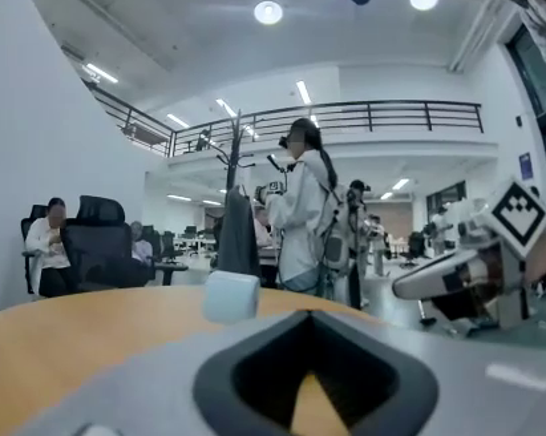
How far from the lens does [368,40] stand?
9.787 ft

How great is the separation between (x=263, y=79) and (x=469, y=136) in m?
4.850

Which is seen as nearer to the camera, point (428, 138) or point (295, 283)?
point (295, 283)

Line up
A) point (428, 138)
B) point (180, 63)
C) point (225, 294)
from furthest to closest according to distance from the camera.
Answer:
point (180, 63) > point (428, 138) > point (225, 294)

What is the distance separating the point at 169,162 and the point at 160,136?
0.727 meters

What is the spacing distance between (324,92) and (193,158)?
3.801 metres

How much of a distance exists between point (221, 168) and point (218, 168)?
0.065m

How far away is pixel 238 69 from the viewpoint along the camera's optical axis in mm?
3995

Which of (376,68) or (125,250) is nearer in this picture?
(125,250)

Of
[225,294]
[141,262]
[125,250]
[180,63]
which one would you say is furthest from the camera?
[180,63]

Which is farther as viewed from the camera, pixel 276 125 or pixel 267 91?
pixel 267 91

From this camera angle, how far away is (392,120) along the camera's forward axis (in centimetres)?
319.3

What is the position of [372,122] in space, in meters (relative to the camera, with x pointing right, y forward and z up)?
(1.880, 3.320, 1.843)

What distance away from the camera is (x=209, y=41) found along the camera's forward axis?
12.055ft

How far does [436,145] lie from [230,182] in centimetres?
366.9

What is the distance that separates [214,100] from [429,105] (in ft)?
18.480

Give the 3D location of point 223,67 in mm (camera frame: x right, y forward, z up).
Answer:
(-1247, 4037, 3527)

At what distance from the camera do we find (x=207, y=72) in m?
4.184

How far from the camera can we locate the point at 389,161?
10.933 ft

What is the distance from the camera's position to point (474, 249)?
0.145 meters

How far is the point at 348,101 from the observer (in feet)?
11.347

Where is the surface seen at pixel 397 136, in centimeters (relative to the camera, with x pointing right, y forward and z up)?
(213.8, 291.1, 143.3)

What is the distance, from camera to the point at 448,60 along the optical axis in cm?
262.2
